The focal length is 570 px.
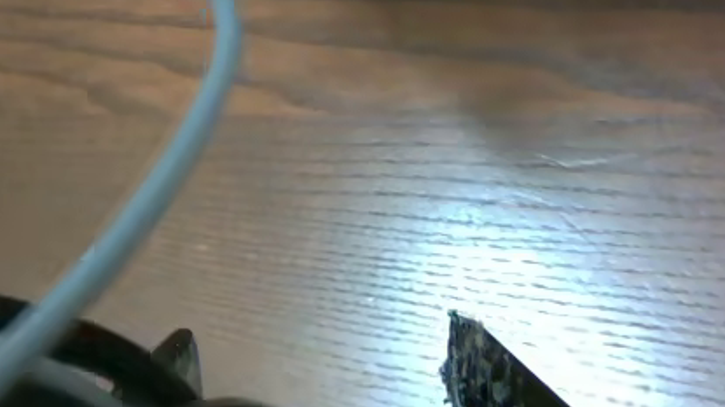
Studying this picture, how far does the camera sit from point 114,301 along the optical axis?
254mm

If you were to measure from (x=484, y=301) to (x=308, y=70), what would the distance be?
0.09m

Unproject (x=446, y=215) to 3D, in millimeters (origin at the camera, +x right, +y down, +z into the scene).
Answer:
(25, 3, 174)

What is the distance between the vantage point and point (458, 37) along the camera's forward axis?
0.513 ft

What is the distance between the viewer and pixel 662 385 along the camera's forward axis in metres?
0.16

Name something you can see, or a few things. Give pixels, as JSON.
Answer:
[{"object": "white cord", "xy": [170, 165]}]

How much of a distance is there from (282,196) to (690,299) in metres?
0.12

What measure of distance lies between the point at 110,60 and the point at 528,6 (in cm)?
15.4

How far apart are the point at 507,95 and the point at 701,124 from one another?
45mm

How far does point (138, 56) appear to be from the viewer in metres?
0.20

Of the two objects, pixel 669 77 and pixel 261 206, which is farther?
pixel 261 206

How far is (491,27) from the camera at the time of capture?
15.2 cm

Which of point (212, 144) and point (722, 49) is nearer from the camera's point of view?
point (722, 49)

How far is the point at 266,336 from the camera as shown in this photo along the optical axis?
220 mm

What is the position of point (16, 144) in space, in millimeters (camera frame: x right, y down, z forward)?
(-162, -28, 251)

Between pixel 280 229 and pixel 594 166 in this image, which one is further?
pixel 280 229

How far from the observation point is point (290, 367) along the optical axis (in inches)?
8.65

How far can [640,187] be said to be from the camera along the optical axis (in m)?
0.15
